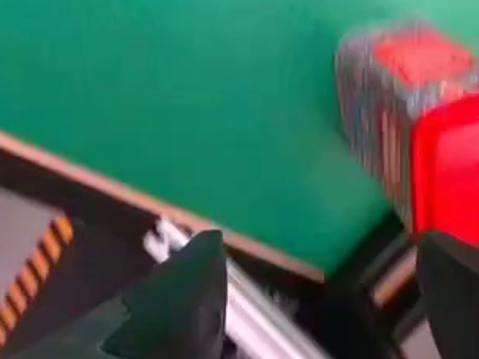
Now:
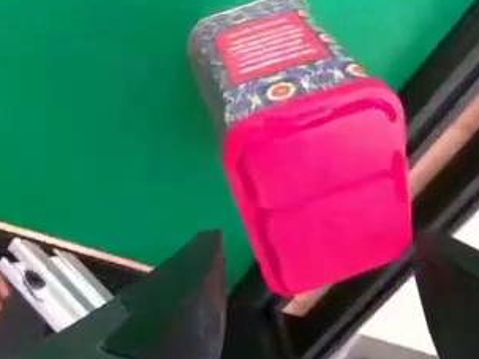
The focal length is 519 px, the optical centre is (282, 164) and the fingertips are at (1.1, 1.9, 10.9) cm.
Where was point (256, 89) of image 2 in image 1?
[430, 90]
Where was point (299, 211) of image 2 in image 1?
[458, 183]
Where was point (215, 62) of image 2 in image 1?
[382, 69]
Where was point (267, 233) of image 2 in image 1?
[433, 199]
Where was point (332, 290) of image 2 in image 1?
[413, 276]
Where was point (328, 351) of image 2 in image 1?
[411, 333]
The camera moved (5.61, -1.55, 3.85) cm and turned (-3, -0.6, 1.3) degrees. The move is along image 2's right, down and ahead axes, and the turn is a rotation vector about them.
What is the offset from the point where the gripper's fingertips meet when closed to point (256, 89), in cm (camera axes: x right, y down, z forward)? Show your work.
Match in image 1: (430, 90)
Lens distortion: small
With the camera's turn undone = (430, 90) rotated by (3, 0.6, -1.3) degrees = (435, 58)
Parallax in x = 435 − 256 = 179 px
Pixels from centre = 435 − 282 = 153 px
Depth = (focal length × move right − pixels from centre × move ahead) ÷ parallax = (519 × 5.61 − 153 × 3.85) ÷ 179 = (2911.59 − 589.05) ÷ 179 = 2322.54 ÷ 179 = 13.0 cm
Right of the camera = (x − centre x) × depth ÷ focal length = (256 − 282) × 13.0 ÷ 519 = -0.7 cm
Down from the camera = (y − centre y) × depth ÷ focal length = (89 − 164) × 13.0 ÷ 519 = -1.9 cm
Offset = (right, down, depth) − fingertips = (-0.7, -1.9, 13.0) − (1.1, 1.9, 10.9) = (-1.8, -3.8, 2.1) cm
Between the fingers? no
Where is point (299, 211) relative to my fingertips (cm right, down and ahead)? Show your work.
Match in image 1: (458, 183)
Lens distortion: small
With the camera's turn undone = (458, 183) rotated by (3, 0.6, -1.3) degrees = (464, 152)
Parallax in x = 464 − 299 = 165 px
Pixels from centre = 464 − 282 = 182 px
Depth = (focal length × move right − pixels from centre × move ahead) ÷ parallax = (519 × 5.61 − 182 × 3.85) ÷ 165 = (2911.59 − 700.7) ÷ 165 = 2210.89 ÷ 165 = 13.4 cm
Right of the camera = (x − centre x) × depth ÷ focal length = (299 − 282) × 13.4 ÷ 519 = 0.4 cm
Down from the camera = (y − centre y) × depth ÷ focal length = (211 − 164) × 13.4 ÷ 519 = 1.2 cm
Offset = (right, down, depth) − fingertips = (0.4, 1.2, 13.4) − (1.1, 1.9, 10.9) = (-0.7, -0.7, 2.5) cm
Between the fingers? no
